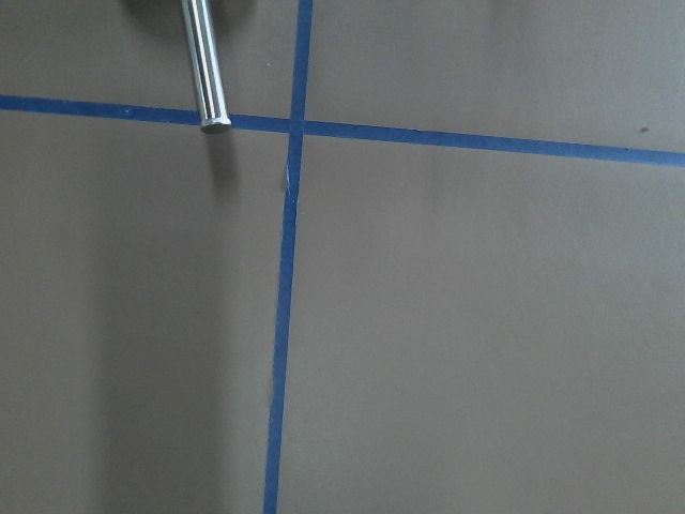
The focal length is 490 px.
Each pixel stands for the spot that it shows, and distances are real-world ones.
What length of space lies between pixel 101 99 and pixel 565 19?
34.0cm

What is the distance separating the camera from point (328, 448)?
371mm

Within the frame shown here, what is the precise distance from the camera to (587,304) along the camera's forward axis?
37.7 cm

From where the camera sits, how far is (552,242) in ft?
1.222

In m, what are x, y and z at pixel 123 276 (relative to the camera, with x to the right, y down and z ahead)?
(-0.158, 0.015, 0.355)

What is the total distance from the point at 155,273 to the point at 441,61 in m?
0.257

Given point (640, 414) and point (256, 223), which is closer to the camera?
point (256, 223)

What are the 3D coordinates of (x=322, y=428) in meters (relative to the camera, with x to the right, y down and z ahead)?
(-0.016, 0.130, 0.370)

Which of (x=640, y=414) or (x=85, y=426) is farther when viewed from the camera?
(x=640, y=414)

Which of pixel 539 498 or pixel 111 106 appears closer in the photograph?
pixel 111 106

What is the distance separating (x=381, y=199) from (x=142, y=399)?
0.228 metres

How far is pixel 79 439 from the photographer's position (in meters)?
0.360

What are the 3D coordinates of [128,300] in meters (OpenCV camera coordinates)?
(-0.155, 0.032, 0.356)

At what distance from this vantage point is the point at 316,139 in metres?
0.357

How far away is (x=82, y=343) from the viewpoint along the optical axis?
356 millimetres

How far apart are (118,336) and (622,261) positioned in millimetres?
379

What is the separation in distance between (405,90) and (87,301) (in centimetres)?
27.5

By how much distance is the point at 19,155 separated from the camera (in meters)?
0.345

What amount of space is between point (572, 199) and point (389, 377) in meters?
0.191

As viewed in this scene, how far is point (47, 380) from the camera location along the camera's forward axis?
356 millimetres

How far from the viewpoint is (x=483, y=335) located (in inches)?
14.70
